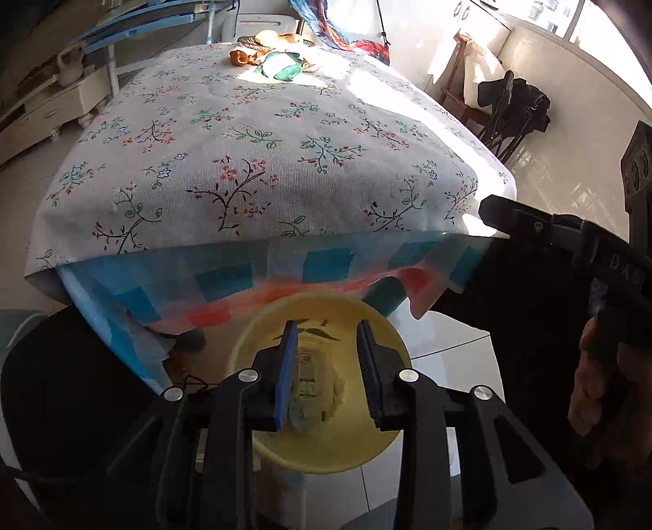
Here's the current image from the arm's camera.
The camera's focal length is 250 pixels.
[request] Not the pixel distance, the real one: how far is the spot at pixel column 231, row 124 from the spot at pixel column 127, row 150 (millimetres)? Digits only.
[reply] 88
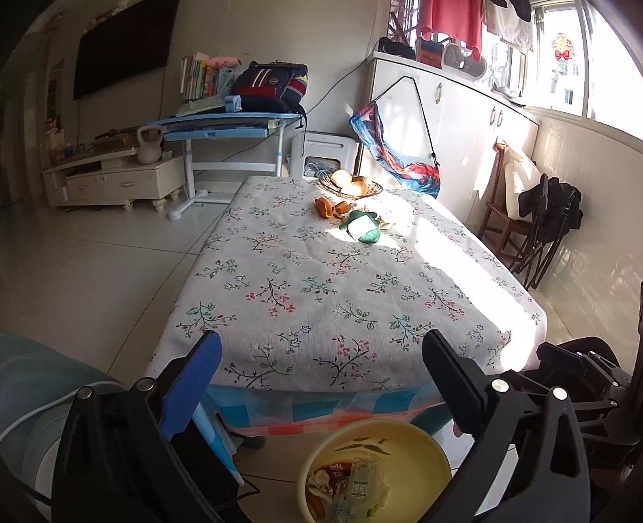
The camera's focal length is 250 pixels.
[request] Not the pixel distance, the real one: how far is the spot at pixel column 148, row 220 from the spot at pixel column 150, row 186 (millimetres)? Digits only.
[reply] 208
